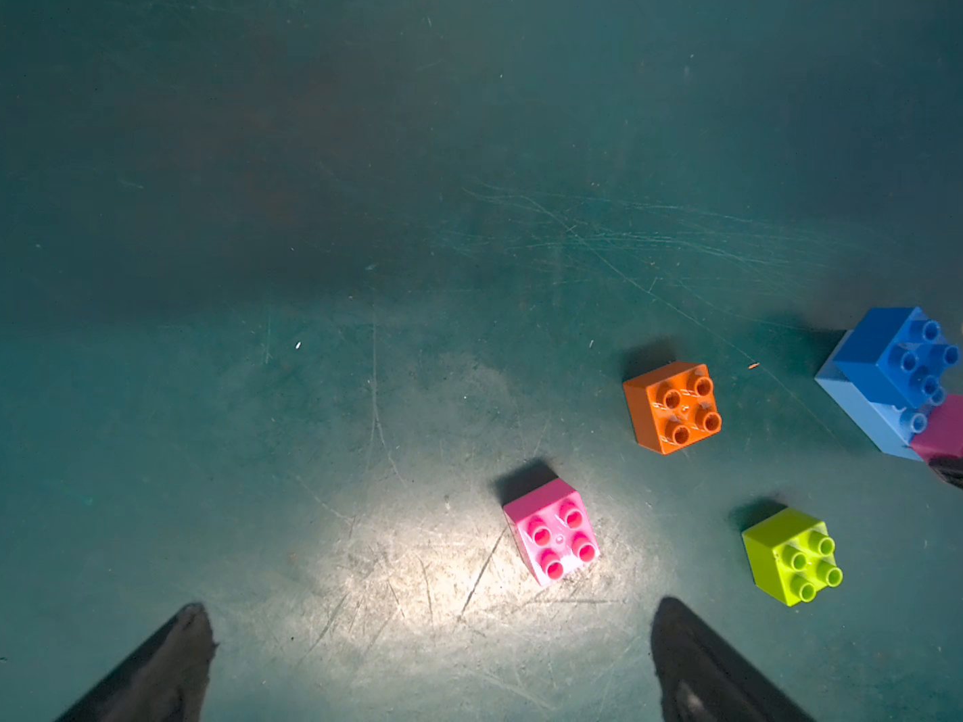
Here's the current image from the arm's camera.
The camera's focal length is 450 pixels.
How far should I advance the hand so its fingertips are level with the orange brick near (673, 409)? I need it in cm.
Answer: about 10.4cm
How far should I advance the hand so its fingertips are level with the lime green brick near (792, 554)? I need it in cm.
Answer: about 8.8cm
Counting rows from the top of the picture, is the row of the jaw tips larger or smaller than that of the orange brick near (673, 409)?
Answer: larger
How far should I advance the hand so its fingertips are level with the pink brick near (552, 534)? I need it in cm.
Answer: about 7.6cm
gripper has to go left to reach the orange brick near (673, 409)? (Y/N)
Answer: N
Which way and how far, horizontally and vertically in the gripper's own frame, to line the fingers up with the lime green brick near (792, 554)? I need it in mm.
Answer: right by 173mm and down by 98mm
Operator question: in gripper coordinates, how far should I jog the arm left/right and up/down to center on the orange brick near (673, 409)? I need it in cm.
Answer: right by 10.7cm and down by 3.0cm
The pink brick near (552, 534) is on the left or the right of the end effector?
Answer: right
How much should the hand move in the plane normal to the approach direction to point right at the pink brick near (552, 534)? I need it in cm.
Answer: right by 5.1cm and down by 7.1cm
